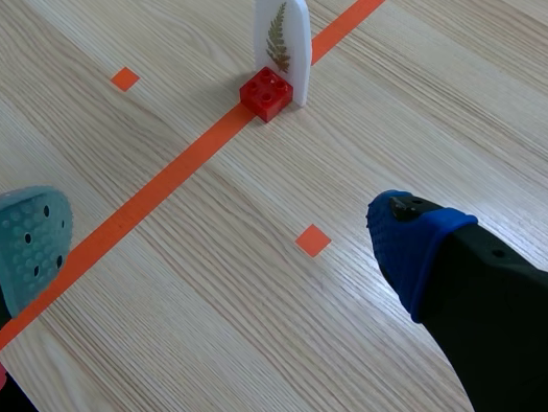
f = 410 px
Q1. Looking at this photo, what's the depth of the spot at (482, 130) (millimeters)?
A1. 353 millimeters

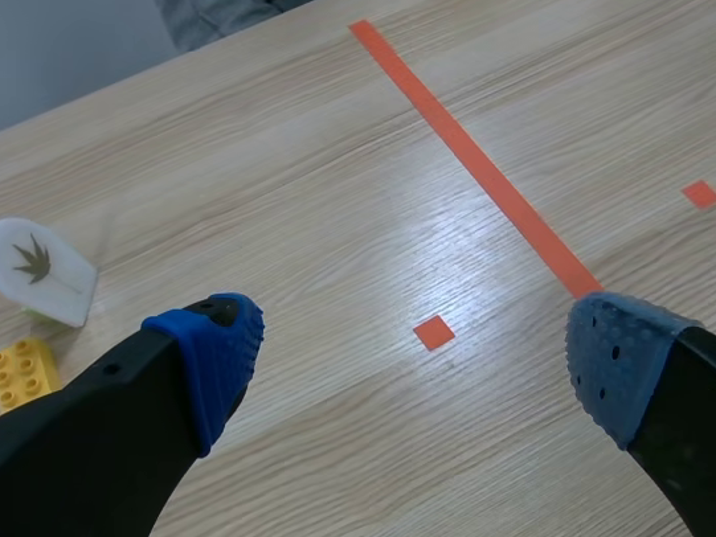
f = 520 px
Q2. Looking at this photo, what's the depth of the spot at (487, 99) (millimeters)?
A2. 444 millimeters

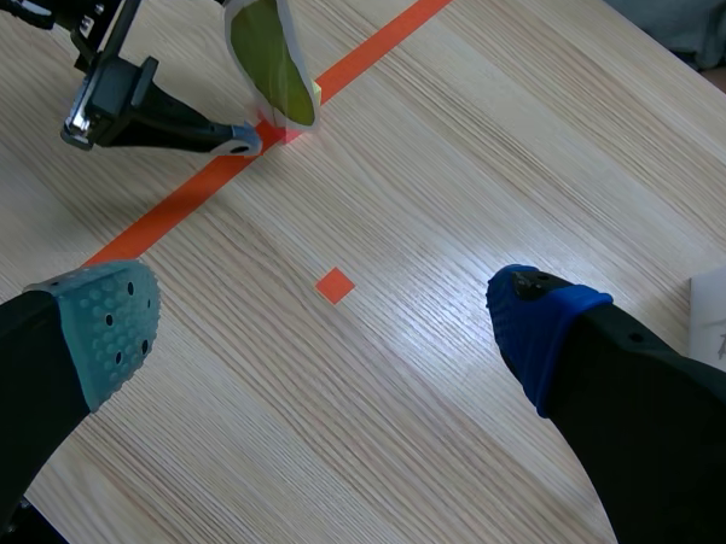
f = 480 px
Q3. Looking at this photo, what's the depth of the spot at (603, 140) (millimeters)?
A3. 400 millimeters

